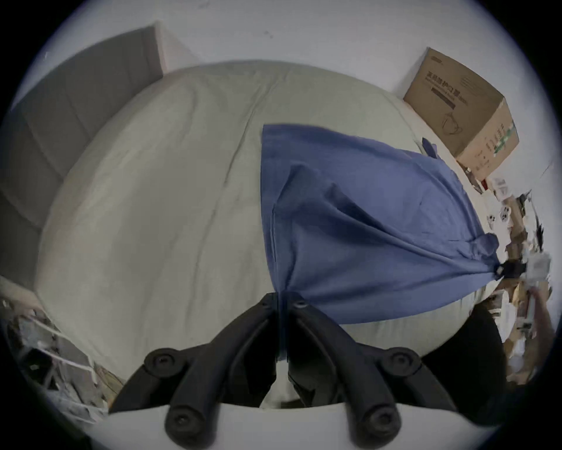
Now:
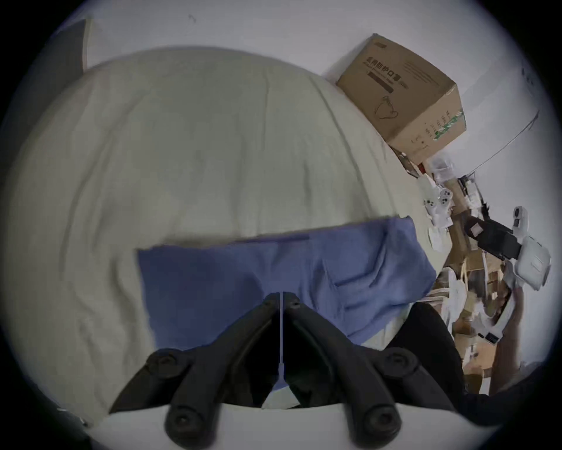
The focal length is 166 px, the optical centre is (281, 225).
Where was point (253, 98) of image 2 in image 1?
[359, 116]
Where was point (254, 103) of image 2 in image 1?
[362, 121]
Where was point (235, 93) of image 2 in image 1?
[346, 111]
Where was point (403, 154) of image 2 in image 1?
[468, 169]
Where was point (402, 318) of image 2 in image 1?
[469, 308]
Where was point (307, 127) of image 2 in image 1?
[401, 143]
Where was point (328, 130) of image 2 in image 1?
[414, 146]
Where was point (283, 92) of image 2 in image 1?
[375, 112]
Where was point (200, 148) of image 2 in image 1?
[344, 149]
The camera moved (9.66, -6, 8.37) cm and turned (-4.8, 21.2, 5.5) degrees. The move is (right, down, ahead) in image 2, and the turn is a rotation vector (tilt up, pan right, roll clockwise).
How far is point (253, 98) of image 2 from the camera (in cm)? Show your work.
In image 1: (359, 116)
Lens distortion: too large to triangulate
Depth by eye ≈ 26.4 cm
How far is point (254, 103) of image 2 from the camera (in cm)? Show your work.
In image 1: (362, 121)
Lens distortion: too large to triangulate
Depth by eye ≈ 25.6 cm
